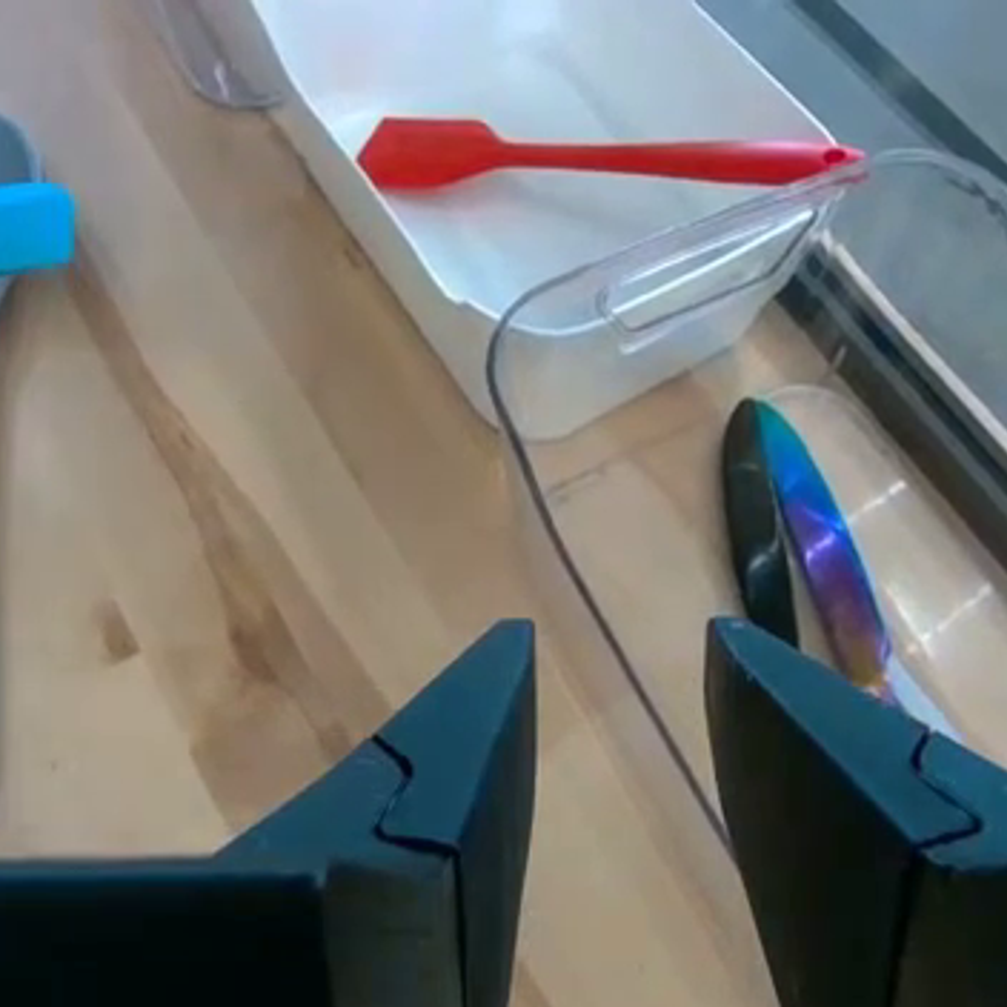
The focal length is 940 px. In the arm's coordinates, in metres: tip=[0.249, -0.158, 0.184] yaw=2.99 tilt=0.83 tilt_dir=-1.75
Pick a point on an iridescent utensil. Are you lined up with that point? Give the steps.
Iridescent utensil: at (819, 559)
Spot straight below the gripper: (561, 862)
Gap right in the picture ≈ 0.090 m
Gap up in the picture ≈ 0.100 m
Picture right, in the arm's axes = (cos(yaw), sin(yaw)) = (cos(2.99), sin(2.99)) = (-0.989, 0.151)
Picture up, in the arm's axes = (-sin(yaw), cos(yaw)) = (-0.151, -0.989)
Move = gap right × picture right + gap up × picture up = 0.090 × (-0.989, 0.151) + 0.100 × (-0.151, -0.989) = (-0.104, -0.085) m
New position = tip + move = (0.249, -0.158) + (-0.104, -0.085) = (0.145, -0.243) m
Length of the move = √((-0.104)² + (-0.085)²) = 0.134 m
Lined up (within 0.02 m)? 0.134 ≥ 0.02, so no
